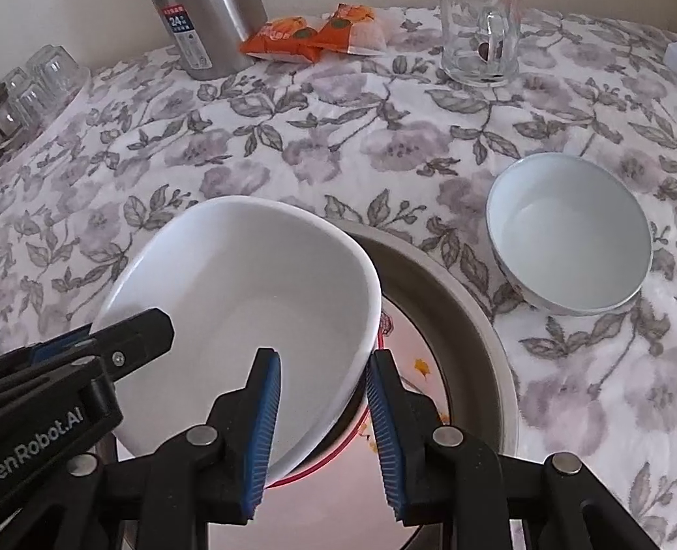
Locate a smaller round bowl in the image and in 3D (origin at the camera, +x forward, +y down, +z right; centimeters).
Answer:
[569, 233], at (23.9, -2.6, 15.7)

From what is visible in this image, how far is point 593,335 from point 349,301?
0.613 feet

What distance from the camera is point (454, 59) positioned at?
34.5 cm

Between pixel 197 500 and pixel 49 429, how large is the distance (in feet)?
0.118

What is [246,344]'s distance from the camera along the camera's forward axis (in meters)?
0.186

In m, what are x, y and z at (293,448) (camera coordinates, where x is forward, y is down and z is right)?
(0.117, 0.054, -0.014)

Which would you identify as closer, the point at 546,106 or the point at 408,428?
the point at 408,428

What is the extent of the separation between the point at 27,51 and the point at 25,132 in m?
0.259

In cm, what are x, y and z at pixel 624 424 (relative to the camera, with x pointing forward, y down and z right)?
(19.4, 9.7, 18.2)

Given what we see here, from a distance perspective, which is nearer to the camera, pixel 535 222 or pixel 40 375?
pixel 40 375

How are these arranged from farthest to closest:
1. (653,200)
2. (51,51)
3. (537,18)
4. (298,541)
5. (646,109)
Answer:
(51,51) > (537,18) > (646,109) > (653,200) > (298,541)

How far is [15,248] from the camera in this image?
0.381 m

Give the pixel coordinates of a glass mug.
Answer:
(479, 23)

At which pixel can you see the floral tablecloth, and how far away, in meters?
(244, 147), 0.368 meters

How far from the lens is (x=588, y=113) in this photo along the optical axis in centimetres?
30.9

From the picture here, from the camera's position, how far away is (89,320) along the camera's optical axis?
0.308 m

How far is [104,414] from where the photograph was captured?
8.4cm

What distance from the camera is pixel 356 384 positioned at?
0.118 metres

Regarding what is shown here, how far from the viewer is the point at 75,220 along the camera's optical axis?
371 millimetres

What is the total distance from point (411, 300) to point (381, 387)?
0.112 metres
